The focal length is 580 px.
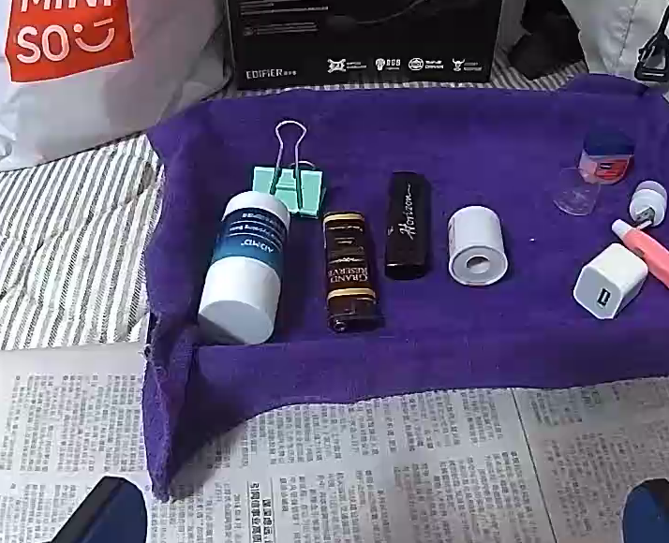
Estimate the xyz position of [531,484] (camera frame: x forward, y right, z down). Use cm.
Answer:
(22.3, 8.3, 9.0)

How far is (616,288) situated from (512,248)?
0.227 feet

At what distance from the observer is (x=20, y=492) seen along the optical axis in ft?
0.729

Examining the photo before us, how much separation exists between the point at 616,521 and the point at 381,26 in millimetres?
374

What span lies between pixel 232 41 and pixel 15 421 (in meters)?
0.312

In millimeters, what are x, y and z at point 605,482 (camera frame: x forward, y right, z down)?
(219, 118, 92)

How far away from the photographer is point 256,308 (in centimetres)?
25.2

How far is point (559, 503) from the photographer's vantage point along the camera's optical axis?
215mm

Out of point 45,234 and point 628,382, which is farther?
point 45,234

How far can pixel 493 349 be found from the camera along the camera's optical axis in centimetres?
23.2

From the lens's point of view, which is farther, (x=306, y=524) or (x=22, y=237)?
(x=22, y=237)

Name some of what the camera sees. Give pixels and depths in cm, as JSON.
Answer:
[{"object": "brown tube", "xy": [349, 273], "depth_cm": 28.9}, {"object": "small jar", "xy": [607, 156], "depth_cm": 33.5}, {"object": "purple towel", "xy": [469, 342], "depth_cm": 23.0}, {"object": "white charger", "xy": [610, 284], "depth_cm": 26.0}, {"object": "green binder clip", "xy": [291, 184], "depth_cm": 33.2}, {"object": "white cap", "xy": [647, 201], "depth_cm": 31.3}]

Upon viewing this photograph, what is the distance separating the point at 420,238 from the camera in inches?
11.98

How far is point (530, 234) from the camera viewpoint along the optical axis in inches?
12.60

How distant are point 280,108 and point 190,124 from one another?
60 mm

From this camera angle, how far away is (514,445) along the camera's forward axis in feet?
0.774

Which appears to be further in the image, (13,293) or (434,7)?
(434,7)

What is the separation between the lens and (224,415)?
0.243m
